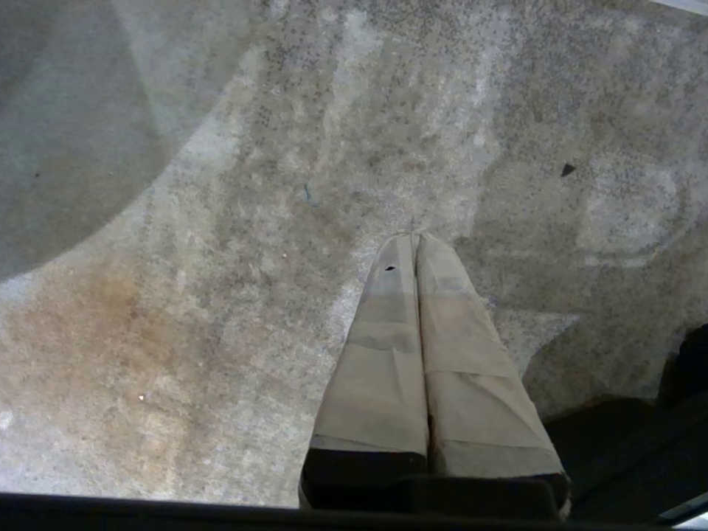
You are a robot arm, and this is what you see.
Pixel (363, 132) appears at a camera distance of 45.8 cm.
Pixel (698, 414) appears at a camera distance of 30.9 cm.
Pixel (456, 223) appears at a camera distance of 47.4 cm.
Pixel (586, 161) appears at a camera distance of 45.0 cm.
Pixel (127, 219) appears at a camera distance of 49.7 cm.
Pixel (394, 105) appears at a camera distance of 45.0 cm.
